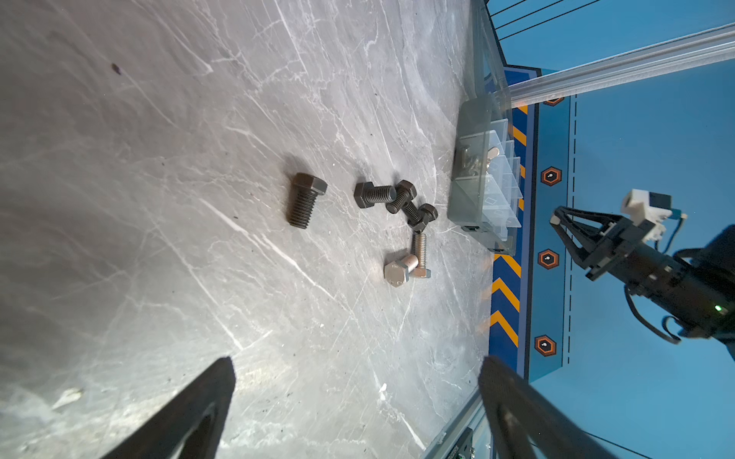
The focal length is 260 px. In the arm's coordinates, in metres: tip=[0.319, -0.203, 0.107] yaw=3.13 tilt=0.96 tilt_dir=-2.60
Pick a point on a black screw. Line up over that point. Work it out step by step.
Black screw: pixel (310, 185)
Going straight down, the gripper lands at: (234, 315)
Offset right in the picture: about 0.040 m
Offset up in the picture: about 0.073 m
Picture right, in the arm's axes = (cos(yaw), sin(yaw)) = (cos(3.13), sin(3.13)) = (-1.000, 0.012)
Picture up, in the arm's axes = (-sin(yaw), cos(yaw)) = (-0.012, -1.000)
Move = offset right * picture right + offset up * picture up = 0.040 * (-1.000, 0.012) + 0.073 * (-0.012, -1.000) = (-0.041, -0.073) m
Target = tip + move = (0.319, -0.203) + (-0.041, -0.073) = (0.278, -0.276) m
Length of the move = sqrt((-0.041)^2 + (-0.073)^2) = 0.084 m
Lined up before the move (within 0.02 m)? 0.084 >= 0.02, so no
